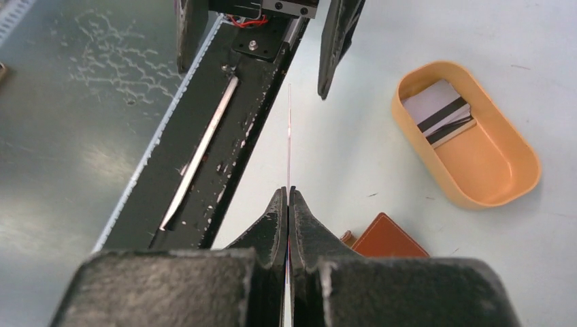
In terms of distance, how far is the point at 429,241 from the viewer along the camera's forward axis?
0.350 m

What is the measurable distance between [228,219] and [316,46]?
0.287m

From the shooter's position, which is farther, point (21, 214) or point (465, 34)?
point (465, 34)

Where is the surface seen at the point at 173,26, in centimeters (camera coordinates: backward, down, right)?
(-47.5, -22.4, -19.1)

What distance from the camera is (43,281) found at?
0.362m

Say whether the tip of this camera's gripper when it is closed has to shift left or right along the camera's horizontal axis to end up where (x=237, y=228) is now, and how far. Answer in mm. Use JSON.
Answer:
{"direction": "left", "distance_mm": 67}

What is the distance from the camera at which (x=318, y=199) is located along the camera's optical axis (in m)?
0.375

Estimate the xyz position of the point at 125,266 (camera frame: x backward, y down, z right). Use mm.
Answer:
(-32, 11, -18)

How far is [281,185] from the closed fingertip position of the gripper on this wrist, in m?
0.236

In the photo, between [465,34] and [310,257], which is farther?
[465,34]

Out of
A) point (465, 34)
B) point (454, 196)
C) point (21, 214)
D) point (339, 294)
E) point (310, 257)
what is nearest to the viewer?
point (339, 294)

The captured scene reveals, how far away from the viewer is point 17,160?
0.417 metres

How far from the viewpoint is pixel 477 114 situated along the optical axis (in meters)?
0.381

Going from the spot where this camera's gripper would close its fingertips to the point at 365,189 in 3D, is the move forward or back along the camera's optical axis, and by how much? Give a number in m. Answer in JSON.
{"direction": "forward", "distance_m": 0.226}

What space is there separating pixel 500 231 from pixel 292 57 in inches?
14.30

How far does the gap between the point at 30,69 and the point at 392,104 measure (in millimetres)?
563

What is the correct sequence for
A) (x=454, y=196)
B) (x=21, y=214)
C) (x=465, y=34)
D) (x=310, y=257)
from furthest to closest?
(x=465, y=34)
(x=21, y=214)
(x=454, y=196)
(x=310, y=257)

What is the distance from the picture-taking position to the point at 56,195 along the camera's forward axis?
0.396m

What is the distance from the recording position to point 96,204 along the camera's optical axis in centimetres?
38.9

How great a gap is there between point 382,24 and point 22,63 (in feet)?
1.909

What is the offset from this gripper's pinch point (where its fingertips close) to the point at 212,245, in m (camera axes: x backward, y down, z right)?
(-0.217, 0.085, -0.096)

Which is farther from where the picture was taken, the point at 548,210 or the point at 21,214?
the point at 21,214

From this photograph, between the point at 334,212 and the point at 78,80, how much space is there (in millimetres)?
439

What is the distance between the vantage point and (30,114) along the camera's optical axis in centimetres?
44.0

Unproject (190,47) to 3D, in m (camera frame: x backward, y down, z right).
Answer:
(-0.175, -0.070, -0.060)

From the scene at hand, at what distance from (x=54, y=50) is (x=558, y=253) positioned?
0.769 meters

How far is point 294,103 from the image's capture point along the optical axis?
421 mm
